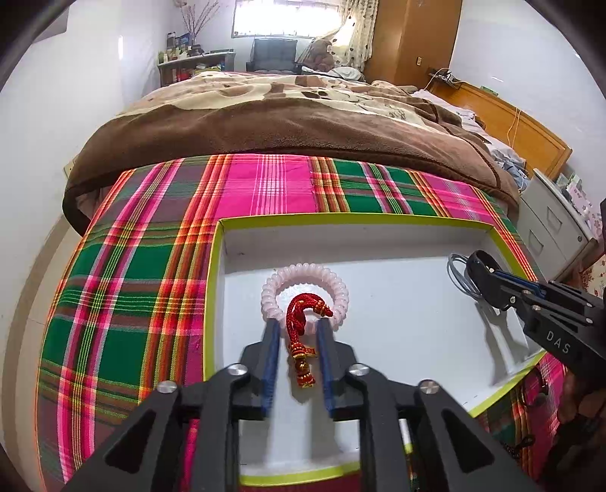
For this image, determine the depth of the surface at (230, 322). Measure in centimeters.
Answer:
It's about 13.8cm away.
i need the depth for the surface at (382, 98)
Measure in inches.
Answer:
Its depth is about 32.8in.
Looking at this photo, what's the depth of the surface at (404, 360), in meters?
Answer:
Roughly 0.131m from the viewpoint.
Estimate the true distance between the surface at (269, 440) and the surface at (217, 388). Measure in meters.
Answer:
Around 0.061m, point to point.
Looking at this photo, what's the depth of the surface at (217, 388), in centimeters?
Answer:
Roughly 6.6cm.
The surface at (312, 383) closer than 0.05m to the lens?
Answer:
no
